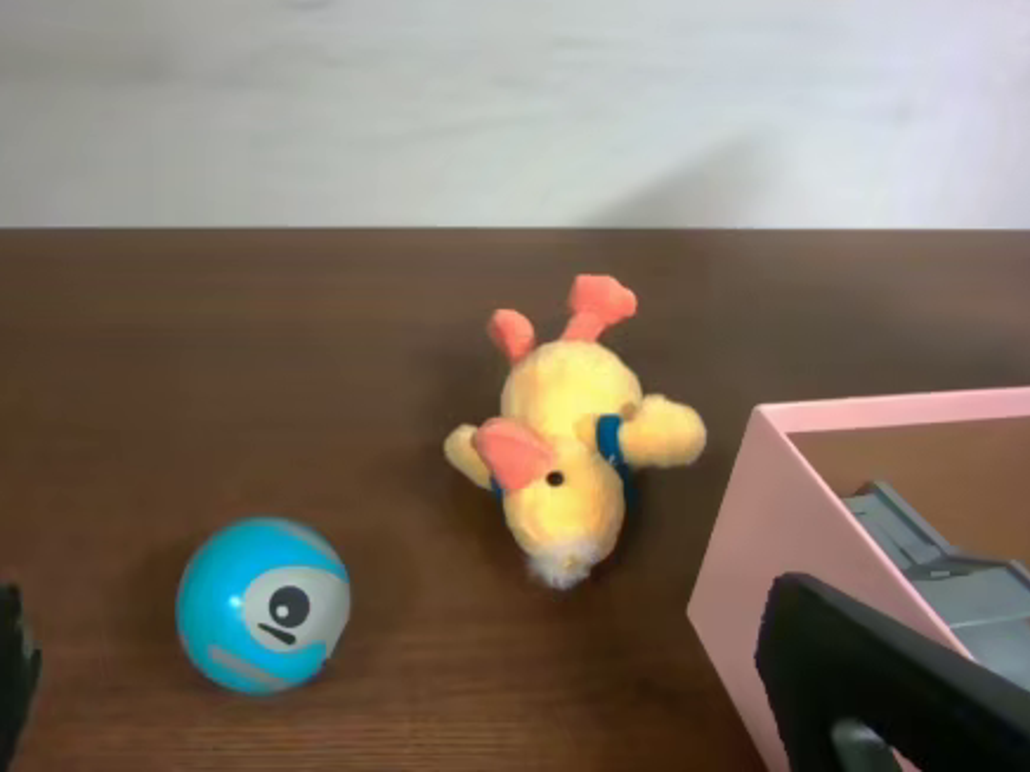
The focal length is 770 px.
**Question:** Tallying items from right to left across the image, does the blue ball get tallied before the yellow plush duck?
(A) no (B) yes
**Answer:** A

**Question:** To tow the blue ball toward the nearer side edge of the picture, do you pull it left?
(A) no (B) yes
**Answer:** B

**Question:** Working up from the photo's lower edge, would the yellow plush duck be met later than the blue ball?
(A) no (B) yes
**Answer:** B

